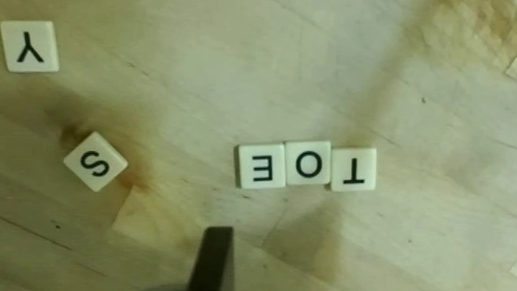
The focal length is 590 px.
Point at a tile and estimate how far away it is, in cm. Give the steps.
Location: (94, 161)
Endpoints: (79, 145), (112, 179)
Apparent size = sqrt((112 - 79)**2 + (179 - 145)**2) = 47 px
Actual size ~ 1.9 cm
Distance = focal length * actual size / apparent size = 590 * 1.9 / 47 = 23.9 cm
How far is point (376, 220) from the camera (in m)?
0.256
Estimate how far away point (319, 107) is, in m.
0.235
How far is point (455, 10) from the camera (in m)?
0.222
